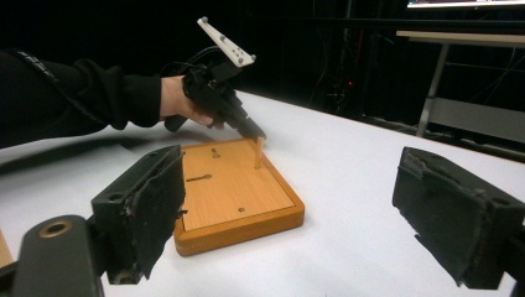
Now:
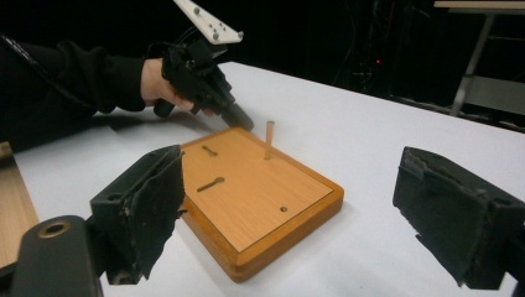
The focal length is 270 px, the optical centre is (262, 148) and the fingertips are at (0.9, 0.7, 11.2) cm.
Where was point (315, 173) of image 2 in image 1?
[287, 187]
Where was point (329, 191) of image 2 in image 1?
[291, 205]
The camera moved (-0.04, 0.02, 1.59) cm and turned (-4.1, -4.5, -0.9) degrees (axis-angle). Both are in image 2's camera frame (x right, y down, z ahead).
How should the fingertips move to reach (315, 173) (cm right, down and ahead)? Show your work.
Match in image 1: (287, 187)
Lens distortion: small
With the camera's turn undone = (287, 187) rotated by (4.1, 4.5, 0.9) degrees = (308, 168)
Parallax in x = 308 - 315 = -7 px, too small to triangulate
Estimated depth ~ 25.8 cm
Right of the camera = (x - centre x) * depth / focal length = (315 - 262) * 25.8 / 270 = 5.1 cm
Down from the camera = (y - centre y) * depth / focal length = (173 - 148) * 25.8 / 270 = 2.4 cm
From the fingertips = (right, down, depth) - fingertips = (5.1, 2.4, 25.8) - (0.9, 0.7, 11.2) = (4.2, 1.7, 14.6) cm
Between the fingers? no
